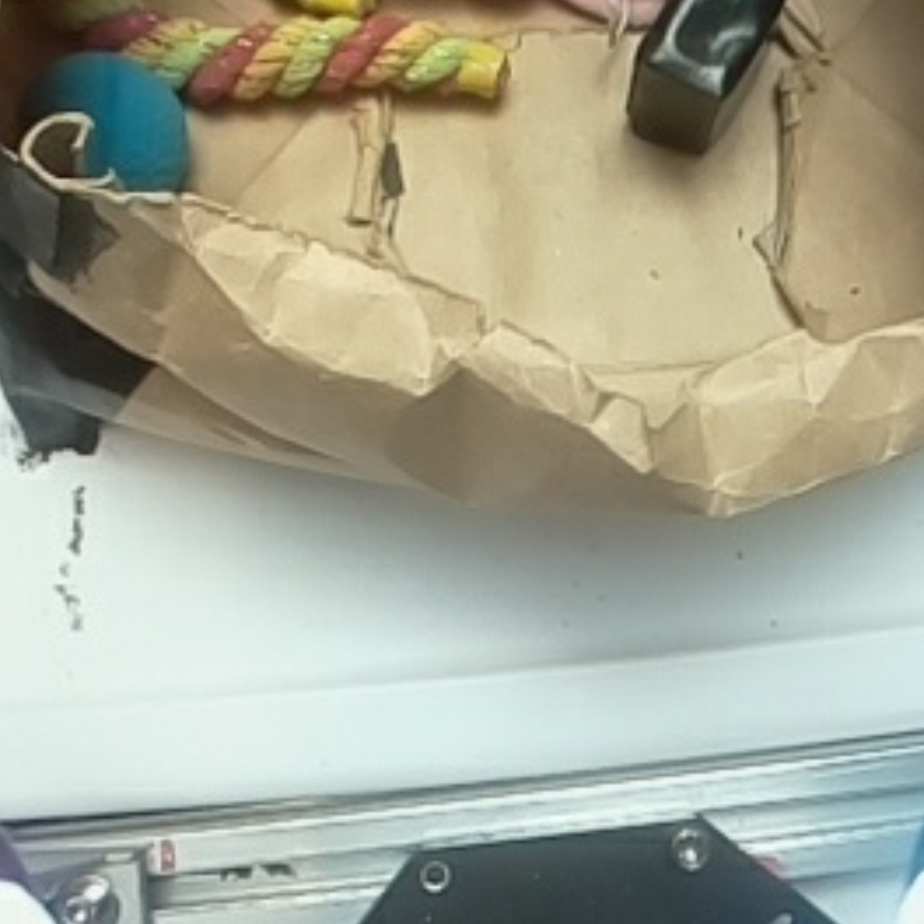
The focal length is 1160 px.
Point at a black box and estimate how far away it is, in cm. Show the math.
Position in the image: (719, 29)
Edge pixels: (667, 6), (757, 51)
Size in the image = sqrt((757 - 667)^2 + (51 - 6)^2) = 101 px
Physical size ≈ 2.3 cm
Distance = focal length * physical size / size in the image = 1160 * 2.3 / 101 = 26.4 cm
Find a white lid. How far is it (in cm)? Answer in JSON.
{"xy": [533, 607], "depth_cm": 29.1}
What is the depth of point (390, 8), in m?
0.293
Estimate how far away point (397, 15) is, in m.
0.286
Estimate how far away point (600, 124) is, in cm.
29.0
